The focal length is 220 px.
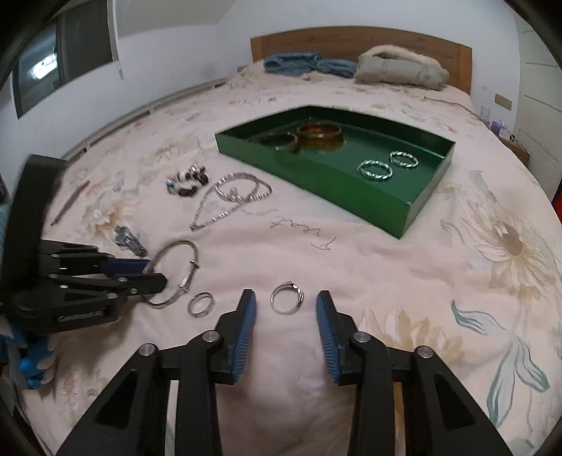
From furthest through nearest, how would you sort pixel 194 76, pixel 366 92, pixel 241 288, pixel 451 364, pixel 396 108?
pixel 194 76, pixel 366 92, pixel 396 108, pixel 241 288, pixel 451 364

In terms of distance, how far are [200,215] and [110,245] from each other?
0.409ft

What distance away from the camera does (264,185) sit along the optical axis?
22.2 centimetres

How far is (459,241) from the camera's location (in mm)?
135

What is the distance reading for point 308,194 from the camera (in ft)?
0.665

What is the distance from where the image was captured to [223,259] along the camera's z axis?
0.159 meters

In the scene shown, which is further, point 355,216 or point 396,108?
point 396,108

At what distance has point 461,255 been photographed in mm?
127

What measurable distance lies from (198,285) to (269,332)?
2.57 inches

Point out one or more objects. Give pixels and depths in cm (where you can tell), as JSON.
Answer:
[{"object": "grey jacket", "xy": [400, 68]}, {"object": "blue garment", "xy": [309, 65], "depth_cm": 111.0}, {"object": "small set ring", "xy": [286, 298]}]

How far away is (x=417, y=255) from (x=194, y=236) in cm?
18.2

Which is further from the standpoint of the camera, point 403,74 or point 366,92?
point 403,74

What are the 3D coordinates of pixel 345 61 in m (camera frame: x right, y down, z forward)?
(0.396, -1.192, 1.047)

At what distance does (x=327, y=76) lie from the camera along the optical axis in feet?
3.572

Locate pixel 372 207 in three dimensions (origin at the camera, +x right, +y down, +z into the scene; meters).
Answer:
(0.067, -0.025, 0.159)

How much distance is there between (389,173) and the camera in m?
0.219

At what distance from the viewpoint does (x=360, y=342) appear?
0.239 ft

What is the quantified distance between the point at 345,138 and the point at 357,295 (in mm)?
270
